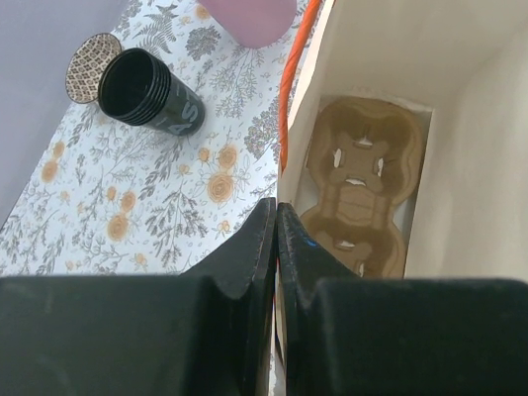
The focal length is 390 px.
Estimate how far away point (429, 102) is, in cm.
33.9
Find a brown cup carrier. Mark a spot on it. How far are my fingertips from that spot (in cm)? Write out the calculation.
Where the fingertips would meet: at (276, 209), depth ≈ 14.9 cm
Brown cup carrier: at (368, 144), depth ≈ 36.2 cm
Ahead = object depth - fingertip depth = 36.2 - 14.9 = 21.3 cm
Right of the fingertips ≈ 8.4 cm
Down from the fingertips ≈ -3.5 cm
Distance = sqrt(ahead^2 + right^2 + down^2) = sqrt(21.3^2 + 8.4^2 + (-3.5)^2) = 23.2 cm
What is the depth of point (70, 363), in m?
0.029
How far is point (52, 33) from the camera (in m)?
0.638
